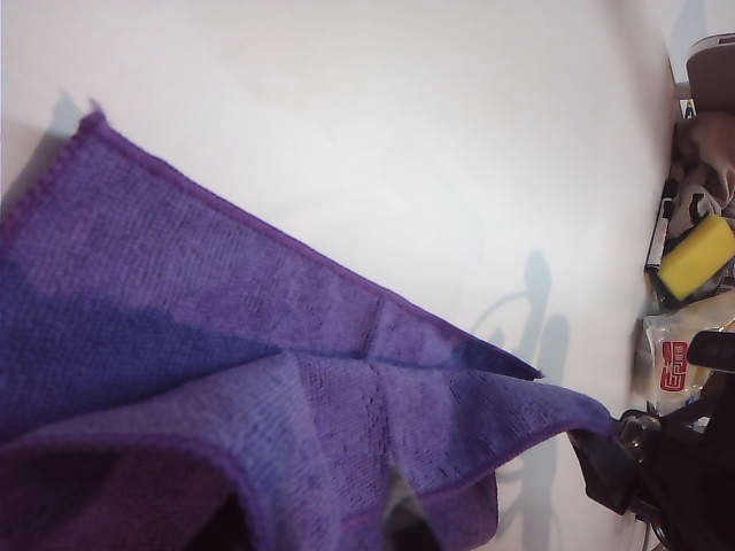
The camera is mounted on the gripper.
Prompt: Distance from the jaw tips to the cloth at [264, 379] along the approach axis? No need to be exact.
Response: 6 centimeters.

Prompt: If the gripper were to line up with the cloth, would it shift left or right?
Response: Left.

